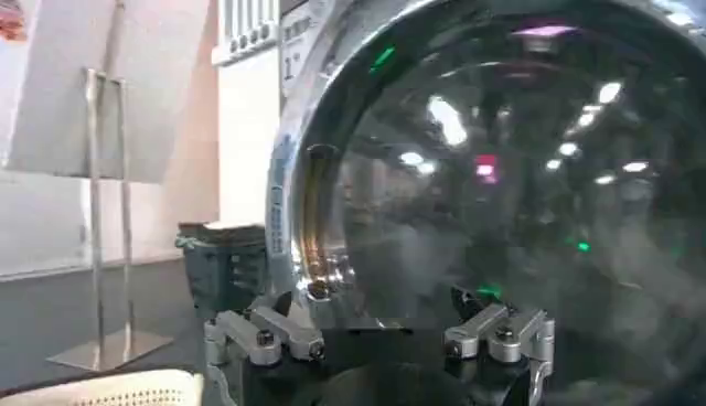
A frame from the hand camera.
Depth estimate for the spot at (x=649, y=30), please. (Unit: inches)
About 10.8 inches from the camera.
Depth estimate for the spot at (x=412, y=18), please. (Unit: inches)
About 14.5 inches from the camera.
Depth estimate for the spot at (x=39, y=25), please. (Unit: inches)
About 41.8 inches from the camera.
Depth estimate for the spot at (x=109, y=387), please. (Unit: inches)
About 27.7 inches from the camera.
